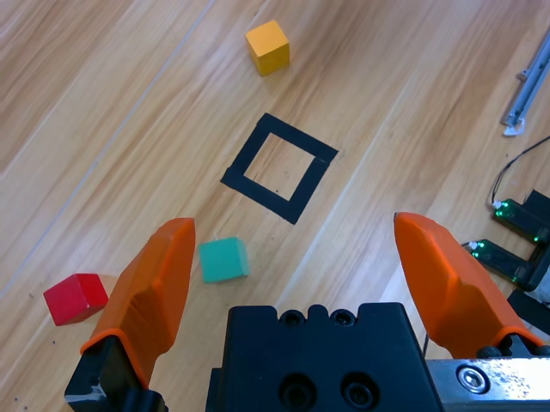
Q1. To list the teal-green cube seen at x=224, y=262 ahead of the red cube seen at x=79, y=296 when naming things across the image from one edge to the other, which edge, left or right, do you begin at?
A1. right

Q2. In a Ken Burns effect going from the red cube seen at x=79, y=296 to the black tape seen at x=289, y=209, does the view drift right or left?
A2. right

